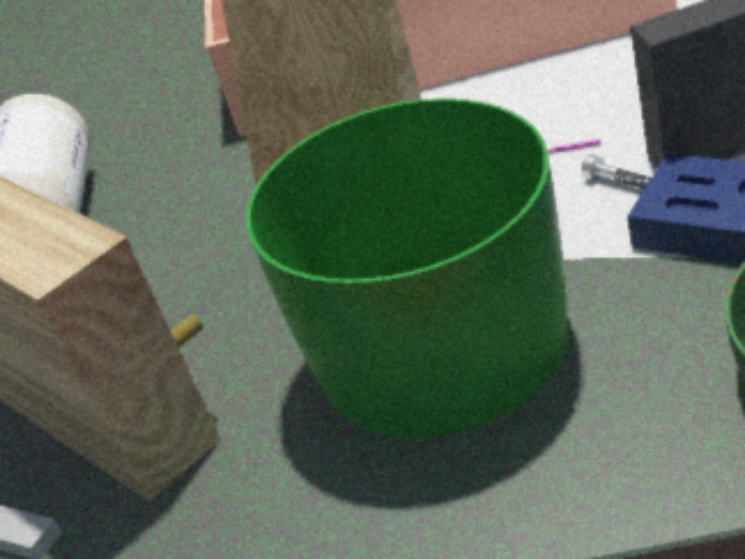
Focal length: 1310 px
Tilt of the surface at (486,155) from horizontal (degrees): 88
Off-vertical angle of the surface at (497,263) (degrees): 1
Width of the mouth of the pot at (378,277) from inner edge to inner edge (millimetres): 146
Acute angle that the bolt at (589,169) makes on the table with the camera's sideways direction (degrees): 43
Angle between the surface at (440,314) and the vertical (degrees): 2
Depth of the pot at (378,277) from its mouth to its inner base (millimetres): 105
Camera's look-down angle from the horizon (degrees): 36
